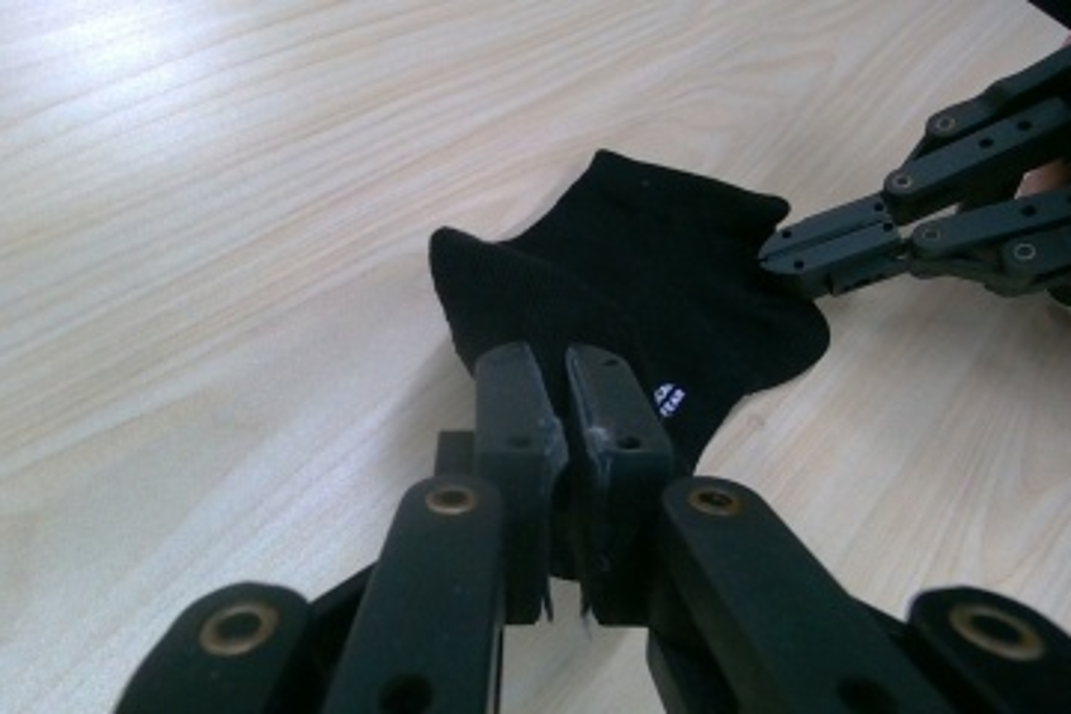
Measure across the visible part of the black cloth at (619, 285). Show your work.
True size ≈ 10.9 cm
Edge pixels: (510, 242), (811, 362)
Apparent size = √((811 − 510)² + (362 − 242)²) = 324 px
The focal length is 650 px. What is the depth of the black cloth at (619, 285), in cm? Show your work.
Distance = focal length × true size ÷ apparent size = 650 × 10.9 ÷ 324 = 21.9 cm
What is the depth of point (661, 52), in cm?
28.5
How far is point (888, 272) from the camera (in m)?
0.200
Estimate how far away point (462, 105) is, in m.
0.240
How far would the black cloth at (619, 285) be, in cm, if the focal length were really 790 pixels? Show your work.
Distance = focal length × true size ÷ apparent size = 790 × 10.9 ÷ 324 = 26.6 cm
